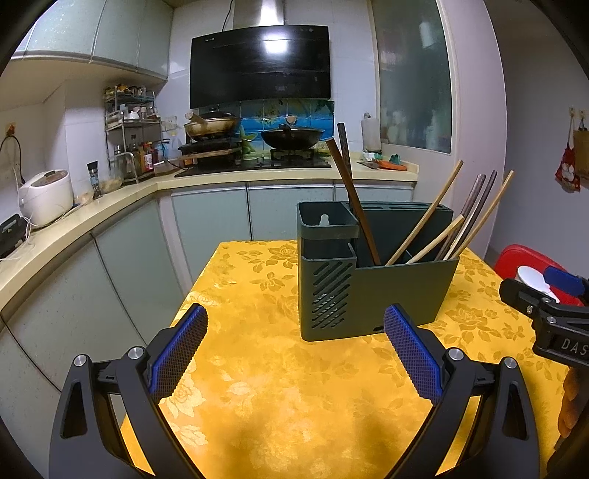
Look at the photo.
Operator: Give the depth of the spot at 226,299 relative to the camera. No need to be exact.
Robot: 14 inches
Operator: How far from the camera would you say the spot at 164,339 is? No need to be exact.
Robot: 3 inches
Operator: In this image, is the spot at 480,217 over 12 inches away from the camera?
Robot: yes
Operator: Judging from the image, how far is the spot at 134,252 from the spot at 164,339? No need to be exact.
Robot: 35 inches
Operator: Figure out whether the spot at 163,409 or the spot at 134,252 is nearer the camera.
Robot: the spot at 163,409
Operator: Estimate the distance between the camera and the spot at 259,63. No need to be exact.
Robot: 39 inches
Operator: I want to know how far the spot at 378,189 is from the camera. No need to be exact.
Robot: 36 inches
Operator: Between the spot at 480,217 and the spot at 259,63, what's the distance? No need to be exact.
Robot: 54 inches
